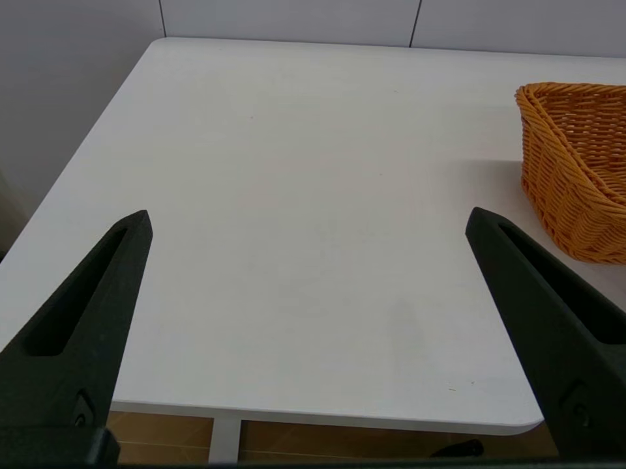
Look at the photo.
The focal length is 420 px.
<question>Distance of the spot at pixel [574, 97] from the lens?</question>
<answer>about 43.4 cm</answer>
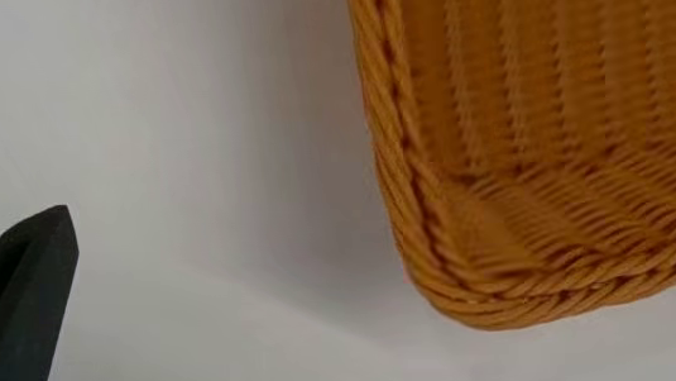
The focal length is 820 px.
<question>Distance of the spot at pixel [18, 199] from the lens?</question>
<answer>about 28.1 cm</answer>
